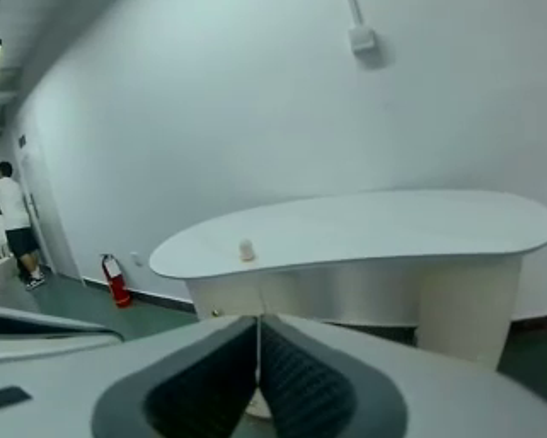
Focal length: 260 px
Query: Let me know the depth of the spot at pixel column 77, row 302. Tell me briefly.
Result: The depth is 211.1 cm.
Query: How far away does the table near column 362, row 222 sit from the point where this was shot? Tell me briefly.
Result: 73.3 cm, roughly.
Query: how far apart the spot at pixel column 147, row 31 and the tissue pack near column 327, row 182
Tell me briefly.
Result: No tissue pack in view, so I can't say.
